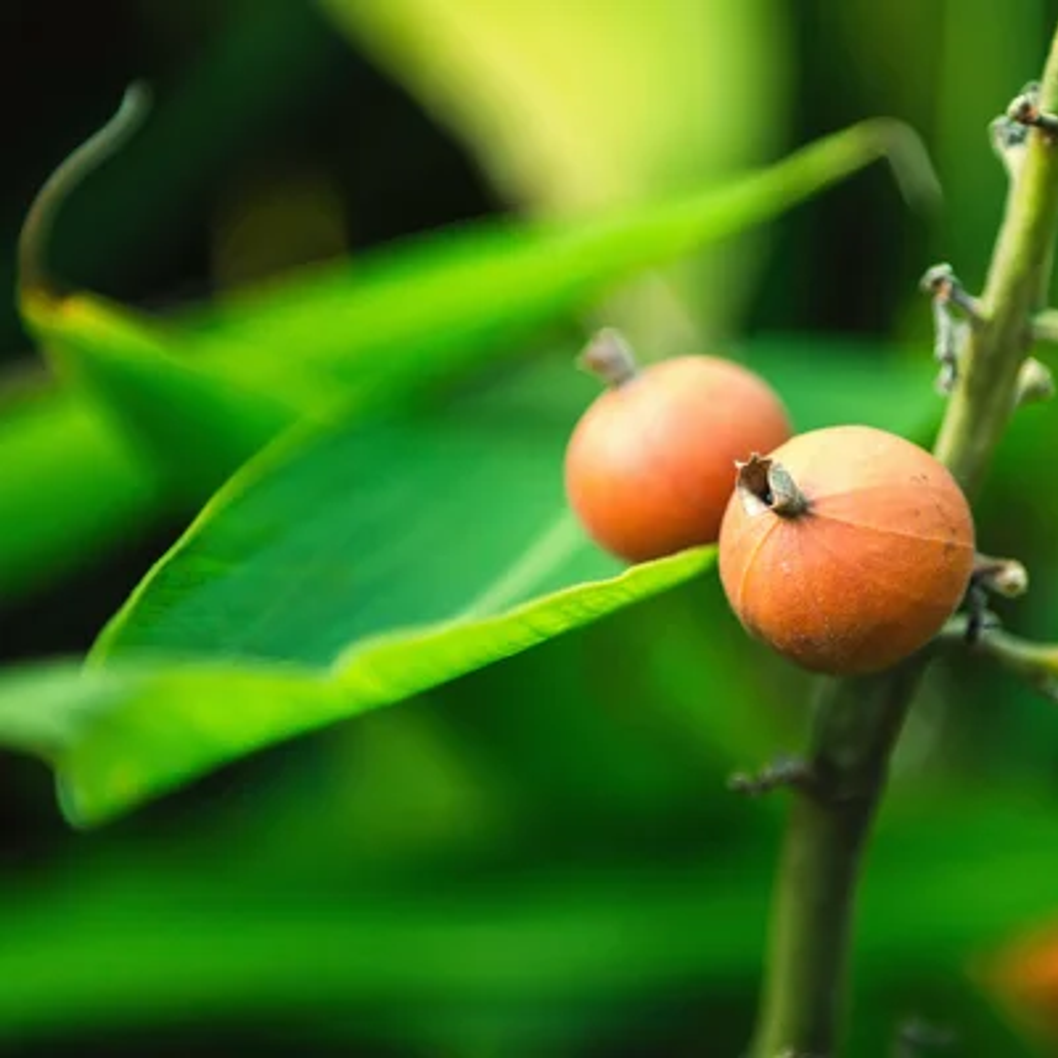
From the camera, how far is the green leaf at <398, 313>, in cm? Roughly 25.4 centimetres from the viewpoint.
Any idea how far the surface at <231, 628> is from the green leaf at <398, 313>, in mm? About 80 millimetres apart.
